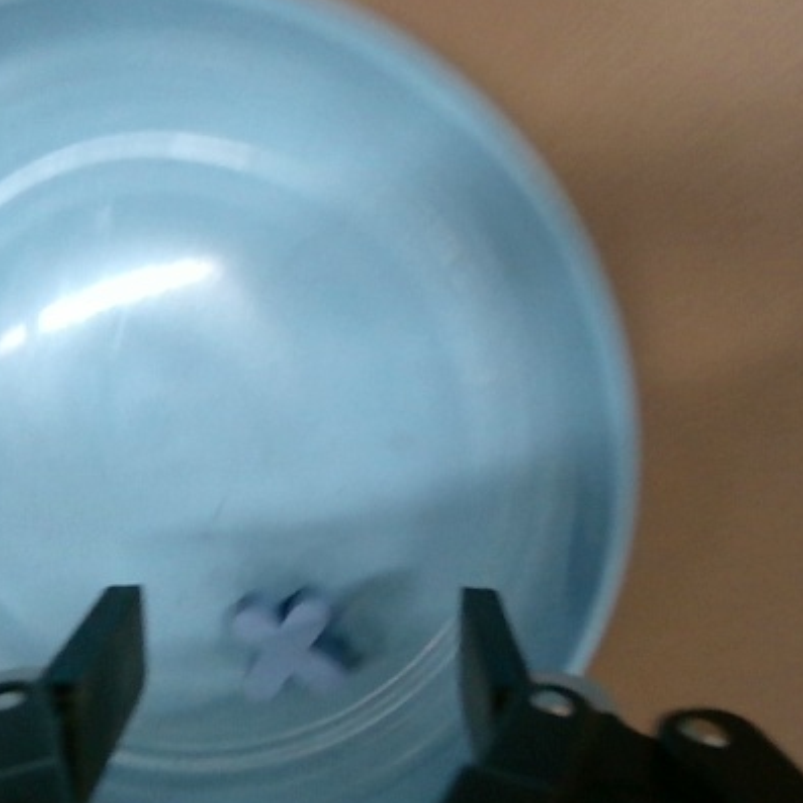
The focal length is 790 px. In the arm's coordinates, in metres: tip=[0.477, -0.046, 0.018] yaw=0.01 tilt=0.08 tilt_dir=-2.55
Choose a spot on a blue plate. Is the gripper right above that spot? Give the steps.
Blue plate: pixel (132, 270)
Going straight down, the gripper lands at: (307, 617)
Error right in the image ≈ -0.038 m
Error up in the image ≈ 0.080 m
Image right, in the arm's axes = (cos(yaw), sin(yaw)) = (cos(0.01), sin(0.01)) = (1.000, 0.010)
Image up, in the arm's axes = (-sin(yaw), cos(yaw)) = (-0.010, 1.000)
Move = error right * image right + error up * image up = -0.038 * (1.000, 0.010) + 0.080 * (-0.010, 1.000) = (-0.039, 0.080) m
New position = tip + move = (0.477, -0.046) + (-0.039, 0.080) = (0.438, 0.034) m
Length of the move = sqrt((-0.039)^2 + 0.080^2) = 0.089 m
Lined up (within 0.02 m)? 0.089 >= 0.02, so no
